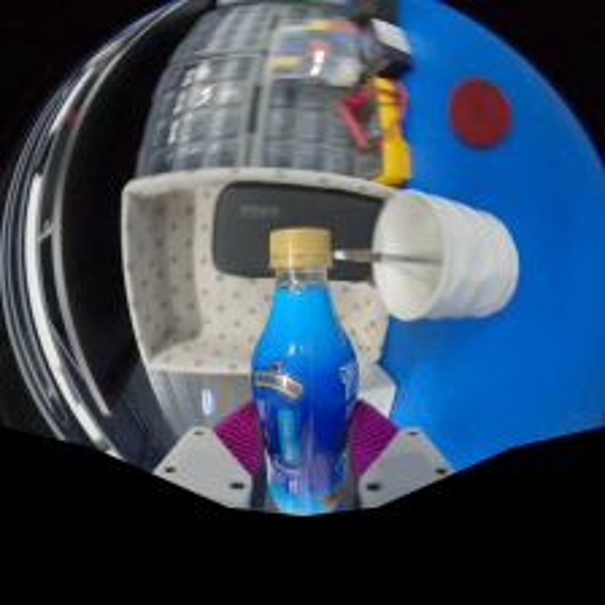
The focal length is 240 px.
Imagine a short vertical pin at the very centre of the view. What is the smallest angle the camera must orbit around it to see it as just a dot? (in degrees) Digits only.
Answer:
78
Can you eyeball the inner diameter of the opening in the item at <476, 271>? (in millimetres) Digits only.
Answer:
76
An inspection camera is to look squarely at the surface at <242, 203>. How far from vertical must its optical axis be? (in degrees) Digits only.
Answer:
89
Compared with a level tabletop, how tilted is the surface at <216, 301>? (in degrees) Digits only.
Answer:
90
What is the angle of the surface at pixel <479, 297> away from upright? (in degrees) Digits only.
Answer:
3
